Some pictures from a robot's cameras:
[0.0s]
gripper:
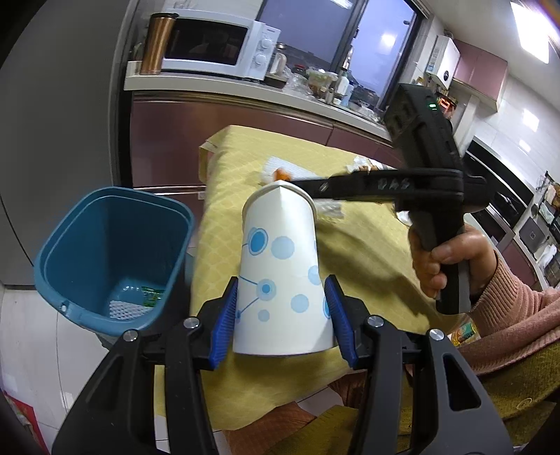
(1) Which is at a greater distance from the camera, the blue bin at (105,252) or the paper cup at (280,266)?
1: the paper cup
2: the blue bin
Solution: 2
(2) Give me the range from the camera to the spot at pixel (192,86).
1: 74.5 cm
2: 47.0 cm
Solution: 2
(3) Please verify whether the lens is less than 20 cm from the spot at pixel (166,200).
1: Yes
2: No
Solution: 2
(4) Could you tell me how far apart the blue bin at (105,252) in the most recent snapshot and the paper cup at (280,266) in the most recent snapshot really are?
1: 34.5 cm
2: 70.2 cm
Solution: 1
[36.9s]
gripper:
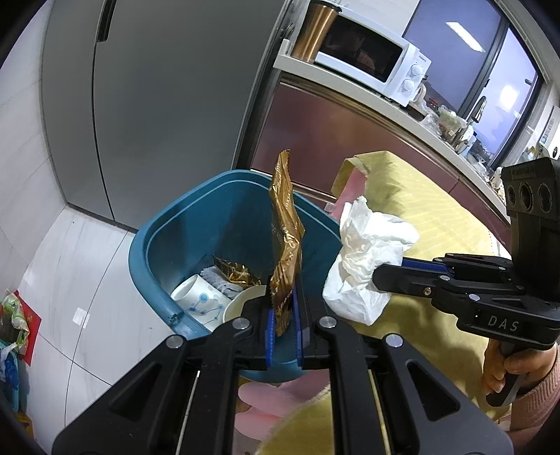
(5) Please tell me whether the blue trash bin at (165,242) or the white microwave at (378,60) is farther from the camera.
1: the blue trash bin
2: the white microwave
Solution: 2
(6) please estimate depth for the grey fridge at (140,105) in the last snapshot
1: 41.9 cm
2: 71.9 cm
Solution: 1
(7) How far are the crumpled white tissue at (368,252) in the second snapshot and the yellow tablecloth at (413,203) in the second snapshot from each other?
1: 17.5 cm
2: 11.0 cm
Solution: 1
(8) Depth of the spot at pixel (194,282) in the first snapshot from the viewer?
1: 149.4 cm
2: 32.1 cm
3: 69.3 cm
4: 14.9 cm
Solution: 4
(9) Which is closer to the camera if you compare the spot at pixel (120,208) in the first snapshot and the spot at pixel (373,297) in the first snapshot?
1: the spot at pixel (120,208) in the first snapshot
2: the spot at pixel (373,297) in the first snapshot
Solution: 2
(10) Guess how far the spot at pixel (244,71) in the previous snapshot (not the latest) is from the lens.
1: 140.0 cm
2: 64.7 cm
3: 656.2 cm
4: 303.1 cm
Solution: 2
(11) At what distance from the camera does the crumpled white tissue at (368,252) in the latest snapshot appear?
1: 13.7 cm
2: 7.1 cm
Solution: 1
